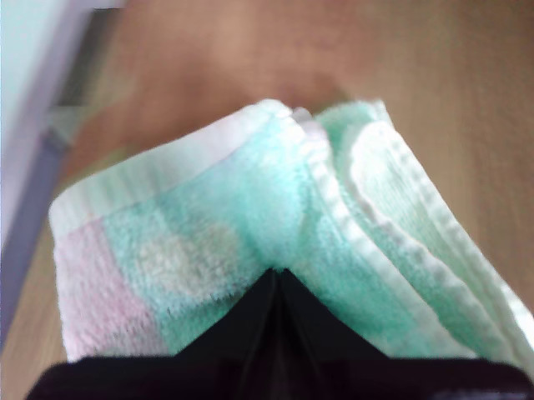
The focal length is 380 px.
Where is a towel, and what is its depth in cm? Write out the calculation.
Position in the image: (165, 235)
Opposite edges: (50, 225), (470, 239)
Size in the image = √((470 − 50)² + (239 − 225)²) = 420 px
Real size ≈ 14.2 cm
Distance = focal length × real size ÷ size in the image = 380 × 14.2 ÷ 420 = 12.8 cm
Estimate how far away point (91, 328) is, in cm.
11.4
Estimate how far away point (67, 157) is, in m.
0.161
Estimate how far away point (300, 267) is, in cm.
12.2
